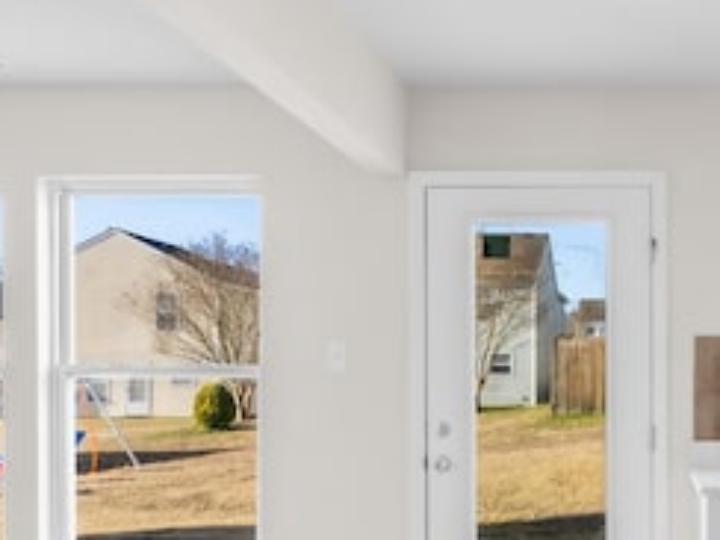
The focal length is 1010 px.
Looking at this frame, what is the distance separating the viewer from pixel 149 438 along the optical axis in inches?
172

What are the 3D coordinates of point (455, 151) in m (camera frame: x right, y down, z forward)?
(0.39, -0.46, 4.12)

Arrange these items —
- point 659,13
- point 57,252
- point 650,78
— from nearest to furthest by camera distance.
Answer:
point 659,13 → point 650,78 → point 57,252

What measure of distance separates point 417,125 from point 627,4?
1219 millimetres

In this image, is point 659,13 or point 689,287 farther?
point 689,287

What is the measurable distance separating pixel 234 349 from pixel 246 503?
63 centimetres

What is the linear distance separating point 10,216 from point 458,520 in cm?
216

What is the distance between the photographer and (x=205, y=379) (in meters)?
4.30

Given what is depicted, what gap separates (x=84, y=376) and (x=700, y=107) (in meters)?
2.70

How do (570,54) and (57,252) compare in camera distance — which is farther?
(57,252)

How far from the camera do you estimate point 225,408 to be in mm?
4295

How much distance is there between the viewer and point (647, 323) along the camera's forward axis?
3859 mm

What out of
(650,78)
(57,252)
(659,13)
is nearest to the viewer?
(659,13)

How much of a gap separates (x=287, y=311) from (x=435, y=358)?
616mm

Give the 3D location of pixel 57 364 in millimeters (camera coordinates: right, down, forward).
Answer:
(-1183, 403, 4423)

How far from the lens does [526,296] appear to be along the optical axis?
3998 mm

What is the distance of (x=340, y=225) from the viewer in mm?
4178

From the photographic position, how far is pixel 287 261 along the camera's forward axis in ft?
13.8

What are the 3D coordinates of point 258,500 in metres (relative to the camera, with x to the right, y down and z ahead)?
(-0.40, 0.93, 4.16)

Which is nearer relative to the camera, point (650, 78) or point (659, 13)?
point (659, 13)

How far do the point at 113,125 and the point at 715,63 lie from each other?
7.78 ft

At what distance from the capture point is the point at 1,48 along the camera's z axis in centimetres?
396

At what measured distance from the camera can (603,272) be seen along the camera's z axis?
3933 millimetres
